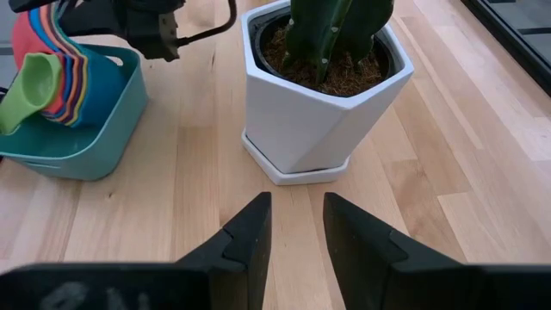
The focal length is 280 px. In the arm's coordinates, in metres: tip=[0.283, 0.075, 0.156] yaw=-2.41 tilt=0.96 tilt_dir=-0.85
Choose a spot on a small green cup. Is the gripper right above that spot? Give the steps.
Small green cup: at (34, 79)
Where the gripper would land: (283, 281)
Gap right in the image ≈ -0.224 m
Gap up in the image ≈ 0.146 m
Image right, in the arm's axes = (cos(yaw), sin(yaw)) = (cos(-2.41), sin(-2.41)) = (-0.744, -0.668)
Image up, in the arm's axes = (-sin(yaw), cos(yaw)) = (0.668, -0.744)
Move = gap right · image right + gap up · image up = -0.224 · (-0.744, -0.668) + 0.146 · (0.668, -0.744) = (0.264, 0.041) m
Target = tip + move = (0.283, 0.075) + (0.264, 0.041) = (0.547, 0.116) m
Distance to move = √(0.264² + 0.041²) = 0.267 m
Lined up (within 0.02 m)? 0.267 ≥ 0.02, so no
